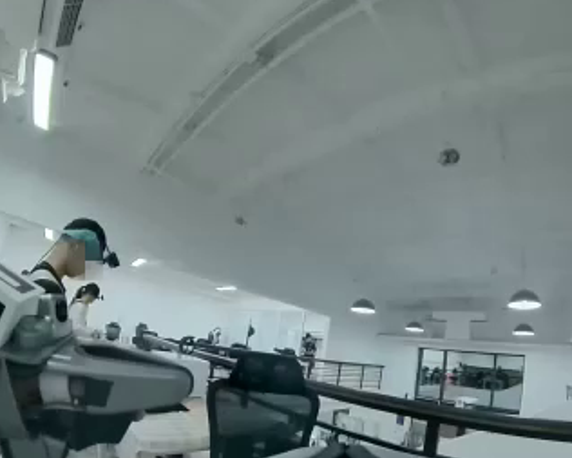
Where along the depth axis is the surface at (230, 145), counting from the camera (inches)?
145.8 inches.
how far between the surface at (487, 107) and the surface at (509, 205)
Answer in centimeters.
151.6 centimeters.
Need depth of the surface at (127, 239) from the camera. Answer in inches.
210.0 inches.
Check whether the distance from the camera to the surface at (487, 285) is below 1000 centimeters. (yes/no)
Yes.
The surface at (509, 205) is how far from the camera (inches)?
116.0 inches.
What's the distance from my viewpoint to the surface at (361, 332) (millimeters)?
5603 millimeters.
